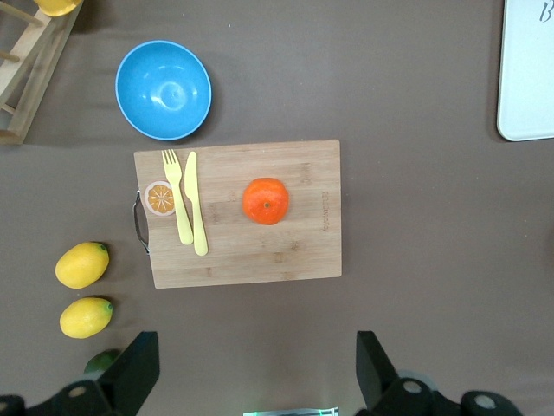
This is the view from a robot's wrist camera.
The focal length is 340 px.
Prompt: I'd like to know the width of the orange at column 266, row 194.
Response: 6.9 centimetres

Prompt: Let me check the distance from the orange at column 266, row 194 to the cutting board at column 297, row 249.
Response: 13.3 centimetres

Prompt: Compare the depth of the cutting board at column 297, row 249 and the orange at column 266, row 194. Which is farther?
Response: The cutting board

